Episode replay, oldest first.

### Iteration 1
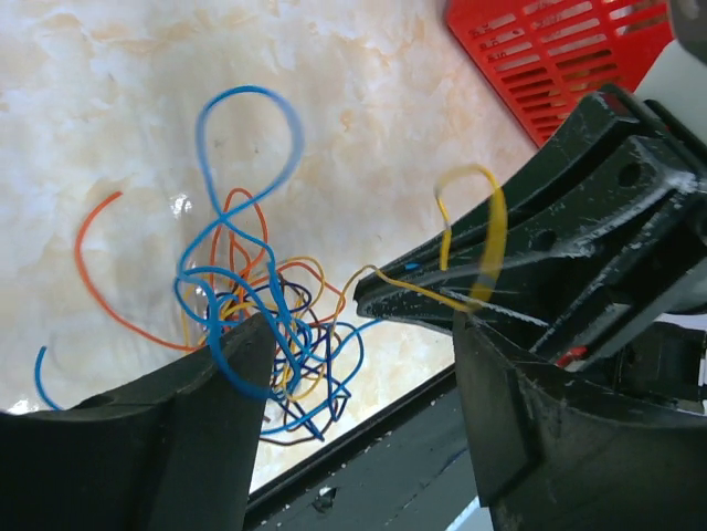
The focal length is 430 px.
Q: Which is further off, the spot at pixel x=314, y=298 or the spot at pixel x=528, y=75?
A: The spot at pixel x=528, y=75.
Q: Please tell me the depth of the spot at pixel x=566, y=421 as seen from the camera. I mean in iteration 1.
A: 6.4 centimeters.

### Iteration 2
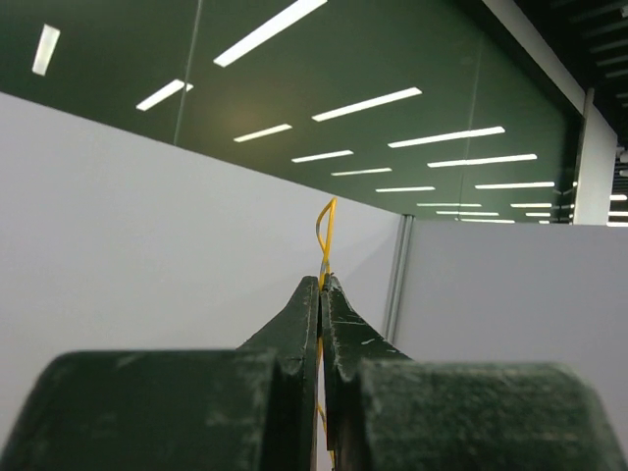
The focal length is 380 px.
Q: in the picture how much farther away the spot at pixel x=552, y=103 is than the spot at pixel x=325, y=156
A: 82.3 centimeters.
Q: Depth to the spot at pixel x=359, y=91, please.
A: 122.0 centimeters.
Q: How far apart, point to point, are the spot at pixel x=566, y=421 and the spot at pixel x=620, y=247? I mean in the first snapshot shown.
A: 10.0 centimeters.
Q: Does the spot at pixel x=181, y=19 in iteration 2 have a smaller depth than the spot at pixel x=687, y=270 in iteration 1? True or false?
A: False.
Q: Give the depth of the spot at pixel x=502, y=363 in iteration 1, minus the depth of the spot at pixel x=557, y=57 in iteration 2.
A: -177.0 centimeters.
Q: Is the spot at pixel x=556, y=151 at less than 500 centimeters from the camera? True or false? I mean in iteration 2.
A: True.
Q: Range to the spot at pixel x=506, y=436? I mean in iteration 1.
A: 9.1 centimeters.
